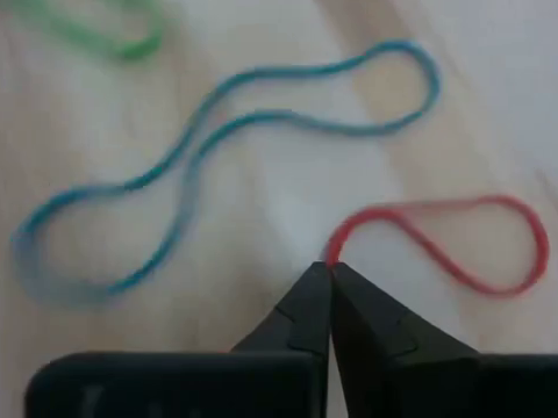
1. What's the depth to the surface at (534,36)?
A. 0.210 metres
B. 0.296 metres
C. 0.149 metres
C
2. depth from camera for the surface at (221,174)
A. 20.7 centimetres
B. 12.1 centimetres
B
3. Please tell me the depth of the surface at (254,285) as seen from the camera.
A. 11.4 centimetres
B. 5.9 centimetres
A
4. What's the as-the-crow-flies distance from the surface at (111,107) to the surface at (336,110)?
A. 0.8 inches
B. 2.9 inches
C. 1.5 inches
B
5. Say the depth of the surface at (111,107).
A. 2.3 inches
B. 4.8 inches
B
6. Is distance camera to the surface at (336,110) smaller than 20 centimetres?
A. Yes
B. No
A
